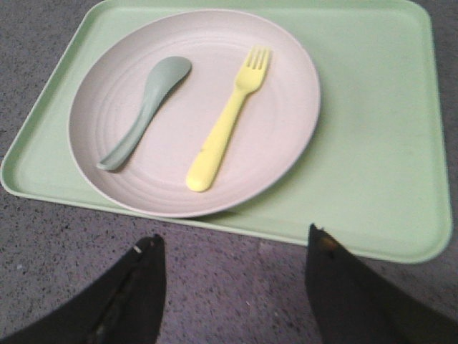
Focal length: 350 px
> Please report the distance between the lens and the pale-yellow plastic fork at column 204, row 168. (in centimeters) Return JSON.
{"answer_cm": 30.2}
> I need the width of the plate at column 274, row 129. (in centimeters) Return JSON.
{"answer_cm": 22.0}
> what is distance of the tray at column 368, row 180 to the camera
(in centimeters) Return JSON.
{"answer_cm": 27.9}
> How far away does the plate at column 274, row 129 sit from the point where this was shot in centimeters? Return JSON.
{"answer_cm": 31.7}
